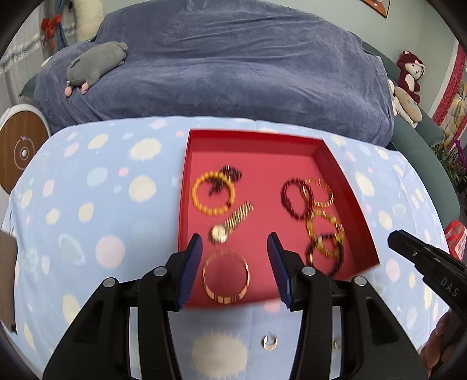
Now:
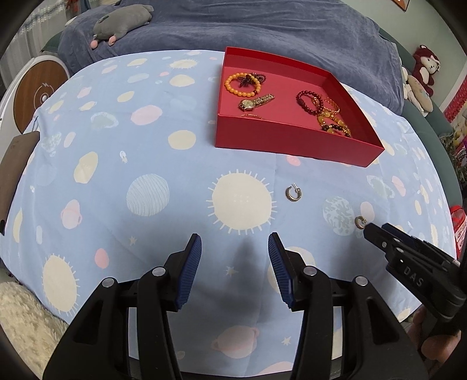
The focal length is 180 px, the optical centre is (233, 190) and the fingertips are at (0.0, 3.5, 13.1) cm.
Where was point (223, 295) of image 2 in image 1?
out of view
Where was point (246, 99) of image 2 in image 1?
[217, 222]
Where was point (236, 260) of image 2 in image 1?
out of view
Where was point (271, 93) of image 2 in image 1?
[249, 198]
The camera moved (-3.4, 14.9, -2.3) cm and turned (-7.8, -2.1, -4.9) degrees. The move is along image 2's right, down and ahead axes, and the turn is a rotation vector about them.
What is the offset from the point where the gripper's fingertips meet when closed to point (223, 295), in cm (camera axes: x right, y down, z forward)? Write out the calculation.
Same point in image 1: out of view, so can't triangulate
Estimated depth ≈ 13.3 cm
Right of the camera ≈ -0.9 cm
Down from the camera ≈ 8.9 cm
From the fingertips = (right, down, depth) - fingertips = (-0.9, 8.9, 13.3) - (0.0, 3.5, 13.1) = (-0.9, 5.4, 0.2) cm
Between the fingers? no
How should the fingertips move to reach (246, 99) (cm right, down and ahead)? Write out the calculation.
Same point in image 1: (217, 222)
Lens distortion: too large to triangulate
Estimated depth ≈ 24.8 cm
Right of the camera ≈ 1.9 cm
Down from the camera ≈ -13.8 cm
From the fingertips = (right, down, depth) - fingertips = (1.9, -13.8, 24.8) - (0.0, 3.5, 13.1) = (1.9, -17.3, 11.7) cm
Between the fingers? no
